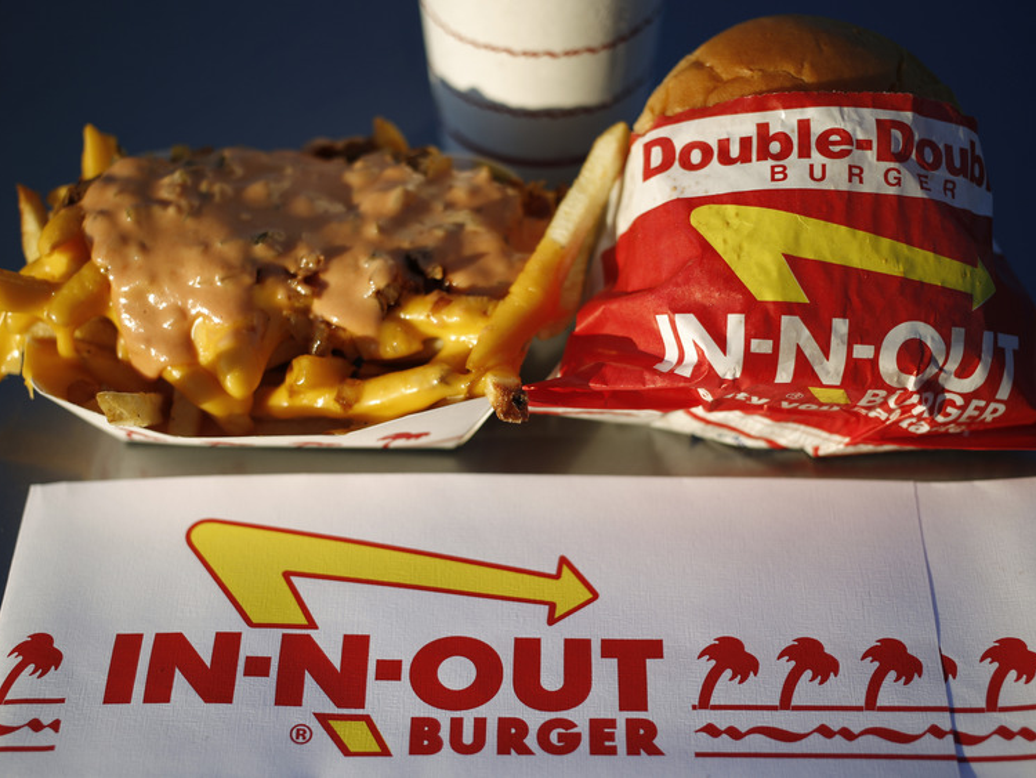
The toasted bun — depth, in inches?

Somewhere near 13.6 inches.

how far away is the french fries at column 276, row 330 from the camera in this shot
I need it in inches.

Roughly 13.6 inches.

